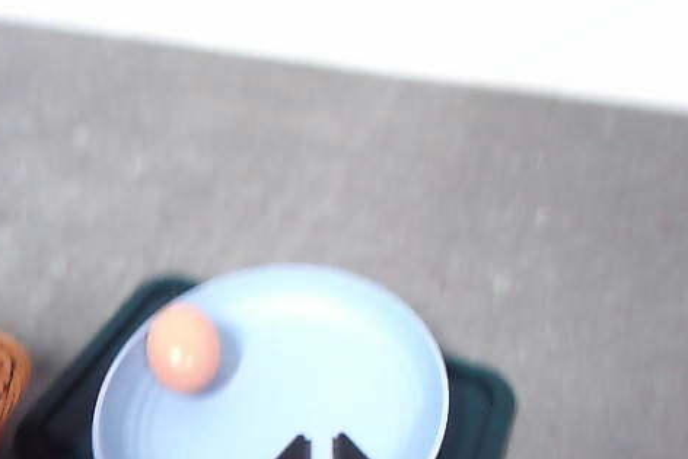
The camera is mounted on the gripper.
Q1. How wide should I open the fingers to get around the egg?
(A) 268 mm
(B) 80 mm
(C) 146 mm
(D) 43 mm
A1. (D) 43 mm

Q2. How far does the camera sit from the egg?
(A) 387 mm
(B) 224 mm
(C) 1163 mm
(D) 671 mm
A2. (A) 387 mm

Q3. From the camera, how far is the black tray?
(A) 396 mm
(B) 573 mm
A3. (A) 396 mm

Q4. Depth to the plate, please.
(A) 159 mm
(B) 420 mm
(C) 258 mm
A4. (B) 420 mm

